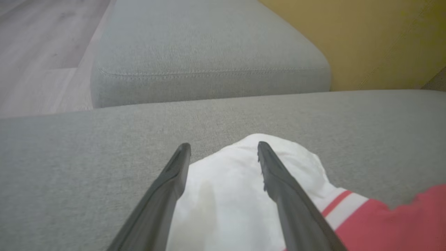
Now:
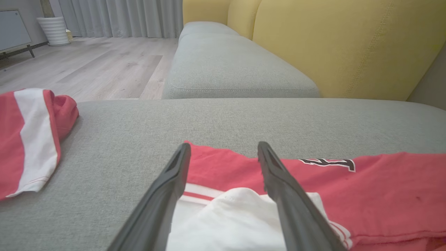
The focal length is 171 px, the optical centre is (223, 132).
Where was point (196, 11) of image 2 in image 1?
out of view
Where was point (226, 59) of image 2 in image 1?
[196, 13]
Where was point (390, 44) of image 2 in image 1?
out of view
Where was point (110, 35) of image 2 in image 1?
out of view
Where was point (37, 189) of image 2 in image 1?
out of view
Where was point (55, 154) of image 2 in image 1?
out of view
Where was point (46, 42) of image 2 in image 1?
out of view
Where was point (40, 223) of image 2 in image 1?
out of view
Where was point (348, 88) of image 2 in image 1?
[373, 68]
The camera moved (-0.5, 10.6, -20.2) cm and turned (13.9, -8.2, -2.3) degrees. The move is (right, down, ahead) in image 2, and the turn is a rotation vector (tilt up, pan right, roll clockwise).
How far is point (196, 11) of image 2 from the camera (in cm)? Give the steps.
Match in image 1: out of view, so can't triangulate
Estimated depth ≈ 232.2 cm
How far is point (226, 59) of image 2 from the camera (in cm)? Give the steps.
Match in image 1: (196, 13)
Lens distortion: small
Without the rotation = (196, 13) rotated by (-13.9, 8.2, 2.3) degrees = (226, 67)
Disparity in y = 67 - 59 = 8 px, too small to triangulate
Estimated depth ≈ 67.0 cm
